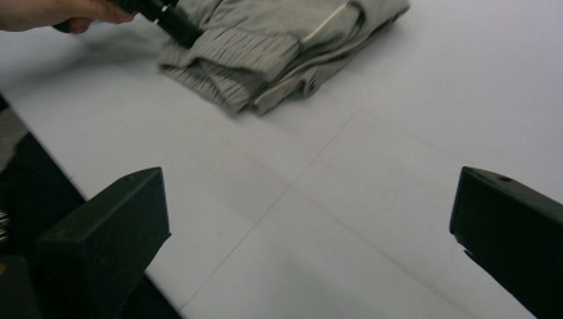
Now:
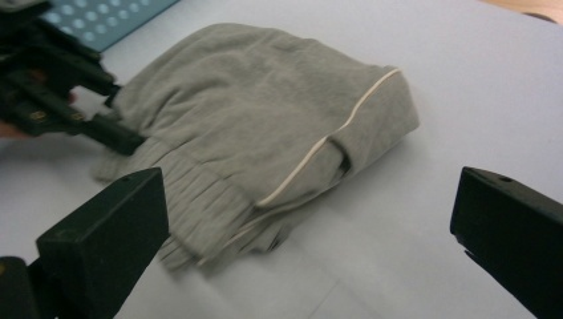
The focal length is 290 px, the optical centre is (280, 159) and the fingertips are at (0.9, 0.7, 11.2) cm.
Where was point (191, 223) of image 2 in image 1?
[255, 58]
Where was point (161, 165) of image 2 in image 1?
[222, 38]
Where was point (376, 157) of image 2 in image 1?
[381, 20]
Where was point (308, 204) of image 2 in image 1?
[333, 61]
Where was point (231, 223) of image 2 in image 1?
[285, 54]
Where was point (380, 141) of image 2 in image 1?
[383, 9]
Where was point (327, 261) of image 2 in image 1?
[350, 98]
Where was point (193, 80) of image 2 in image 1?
out of view
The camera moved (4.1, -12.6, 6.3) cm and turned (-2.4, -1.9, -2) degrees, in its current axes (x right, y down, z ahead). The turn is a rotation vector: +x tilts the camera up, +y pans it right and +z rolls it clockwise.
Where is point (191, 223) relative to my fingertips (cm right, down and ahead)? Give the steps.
In image 1: (255, 58)
Lens distortion: small
With the camera's turn undone = (255, 58) rotated by (2.4, 1.9, 2) degrees = (268, 44)
Disparity in y = 44 - 223 = -179 px
Pixels from centre = 44 - 159 = -115 px
Depth = (focal length * move down - pixels from centre * move ahead) / disparity = (290 * (-12.6) - (-115) * 6.3) / (-179) = (-3654 - (-724.5)) / (-179) = -2929.5 / (-179) = 16.4 cm
Right of the camera = (x - centre x) * depth / focal length = (191 - 280) * 16.4 / 290 = -5.0 cm
Down from the camera = (y - centre y) * depth / focal length = (223 - 159) * 16.4 / 290 = 3.6 cm
From the fingertips = (right, down, depth) - fingertips = (-5.0, 3.6, 16.4) - (0.9, 0.7, 11.2) = (-5.9, 2.9, 5.2) cm
Between the fingers? no
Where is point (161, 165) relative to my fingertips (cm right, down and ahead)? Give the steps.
In image 1: (222, 38)
Lens distortion: small
With the camera's turn undone = (222, 38) rotated by (2.4, 1.9, 2) degrees = (235, 22)
Disparity in y = 22 - 165 = -143 px
Pixels from centre = 22 - 159 = -137 px
Depth = (focal length * move down - pixels from centre * move ahead) / disparity = (290 * (-12.6) - (-137) * 6.3) / (-143) = (-3654 - (-863.1)) / (-143) = -2790.9 / (-143) = 19.5 cm
Right of the camera = (x - centre x) * depth / focal length = (161 - 280) * 19.5 / 290 = -8.0 cm
Down from the camera = (y - centre y) * depth / focal length = (165 - 159) * 19.5 / 290 = 0.4 cm
From the fingertips = (right, down, depth) - fingertips = (-8.0, 0.4, 19.5) - (0.9, 0.7, 11.2) = (-8.9, -0.3, 8.3) cm
Between the fingers? no
